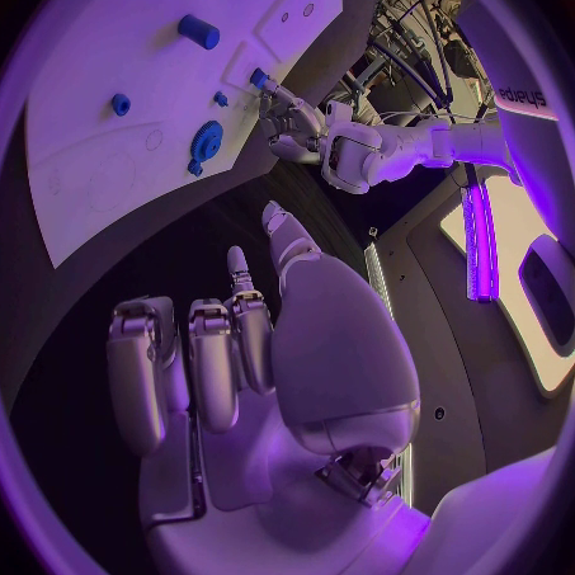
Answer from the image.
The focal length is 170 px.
**Question:** Estimate how far the spot at pixel 397,196 lies from the spot at pixel 170,178 in the physical scene. Answer in centimetres.
**Answer:** 303 cm.

**Question:** Estimate the distance that separates the spot at pixel 234,116 and the spot at pixel 416,218. Answer in centimetres.
**Answer:** 286 cm.

**Question:** What's farther from the viewpoint: the spot at pixel 397,196 or the spot at pixel 416,281?
**Answer:** The spot at pixel 397,196.

**Question:** I want the depth gap: how far behind the spot at pixel 234,116 is the spot at pixel 406,222? Answer in centimetres.
**Answer:** 202 cm.

**Question:** Could you figure out which of the spot at pixel 418,292 and the spot at pixel 170,178 is farther away?
**Answer:** The spot at pixel 418,292.

**Question:** If you stretched a string from the spot at pixel 418,292 straight to the spot at pixel 416,281, how long would it be? Answer in centimetres.
**Answer:** 14 cm.

**Question:** What's the depth of the spot at pixel 416,218 in this frame? Answer in centimetres.
**Answer:** 211 cm.

